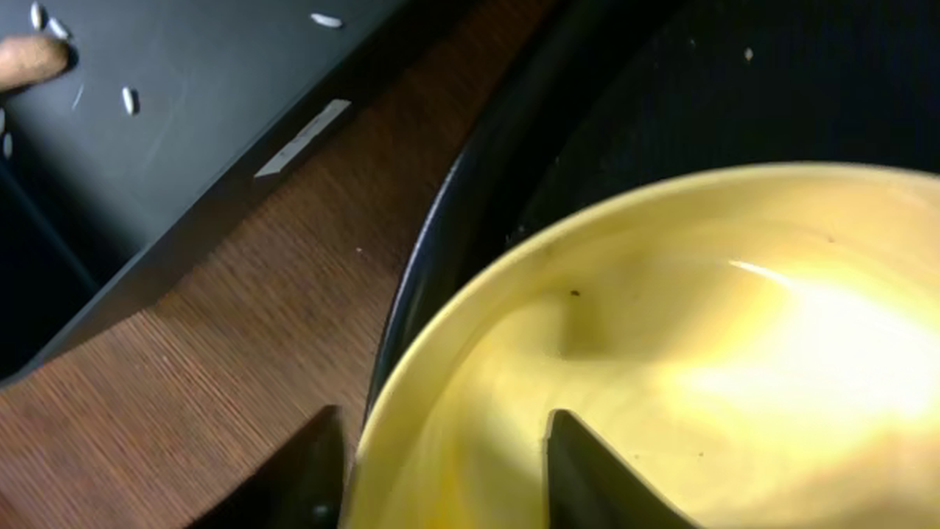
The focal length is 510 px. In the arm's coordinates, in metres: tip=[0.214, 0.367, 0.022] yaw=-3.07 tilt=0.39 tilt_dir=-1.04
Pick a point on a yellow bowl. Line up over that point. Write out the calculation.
Yellow bowl: pixel (713, 316)
Going straight down, the gripper lands at: (444, 415)
Error right in the image ≈ 0.054 m
Error up in the image ≈ 0.020 m
Image right, in the arm's axes = (cos(yaw), sin(yaw)) = (cos(-3.07), sin(-3.07)) = (-0.997, -0.072)
Image up, in the arm's axes = (-sin(yaw), cos(yaw)) = (0.072, -0.997)
Move = error right × image right + error up × image up = 0.054 × (-0.997, -0.072) + 0.020 × (0.072, -0.997) = (-0.052, -0.024) m
New position = tip + move = (0.214, 0.367) + (-0.052, -0.024) = (0.162, 0.343) m
Length of the move = √((-0.052)² + (-0.024)²) = 0.057 m
Lined up already (within 0.02 m)? 0.057 ≥ 0.02, so no
